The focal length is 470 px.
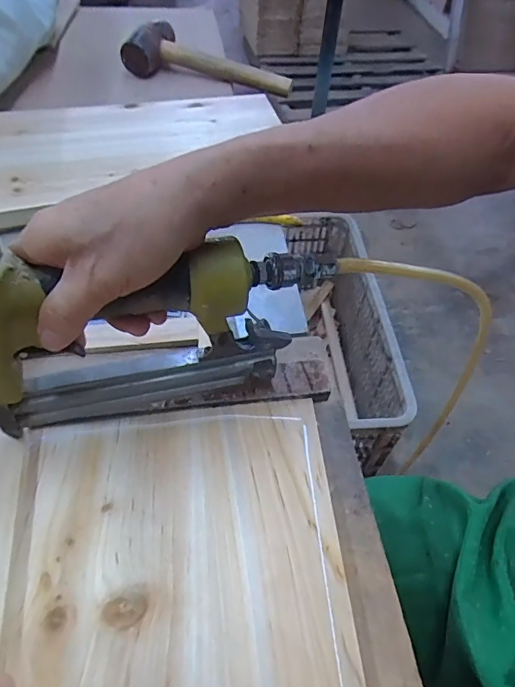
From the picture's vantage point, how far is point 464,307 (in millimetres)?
1392

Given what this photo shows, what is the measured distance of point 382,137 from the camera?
257mm

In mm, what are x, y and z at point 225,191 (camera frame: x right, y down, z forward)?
(-16, -78, 238)

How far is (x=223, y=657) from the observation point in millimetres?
274

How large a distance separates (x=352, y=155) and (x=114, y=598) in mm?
299

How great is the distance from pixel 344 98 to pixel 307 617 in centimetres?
233.7

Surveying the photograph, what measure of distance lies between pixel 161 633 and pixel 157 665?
1.6 centimetres

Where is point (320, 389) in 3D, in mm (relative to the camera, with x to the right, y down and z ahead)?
(52, 38, 385)

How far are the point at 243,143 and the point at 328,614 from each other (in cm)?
27.7

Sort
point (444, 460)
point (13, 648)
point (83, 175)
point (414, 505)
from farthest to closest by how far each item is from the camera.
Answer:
point (444, 460), point (83, 175), point (414, 505), point (13, 648)

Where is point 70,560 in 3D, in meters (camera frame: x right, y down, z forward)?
(-0.121, 0.141, 0.302)

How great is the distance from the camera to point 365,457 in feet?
3.016

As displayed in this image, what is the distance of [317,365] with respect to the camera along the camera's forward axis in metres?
0.400

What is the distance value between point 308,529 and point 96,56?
1.085m

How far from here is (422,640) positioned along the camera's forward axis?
1.251 ft

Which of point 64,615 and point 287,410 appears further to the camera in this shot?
point 287,410

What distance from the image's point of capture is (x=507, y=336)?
1379mm

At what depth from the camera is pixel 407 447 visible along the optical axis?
113.6 cm

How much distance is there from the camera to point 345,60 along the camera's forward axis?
240.6cm

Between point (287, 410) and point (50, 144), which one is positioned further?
point (50, 144)

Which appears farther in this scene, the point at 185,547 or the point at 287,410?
the point at 287,410

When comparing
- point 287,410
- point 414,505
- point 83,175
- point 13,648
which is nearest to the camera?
point 13,648

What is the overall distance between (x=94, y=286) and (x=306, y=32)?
2.649 meters
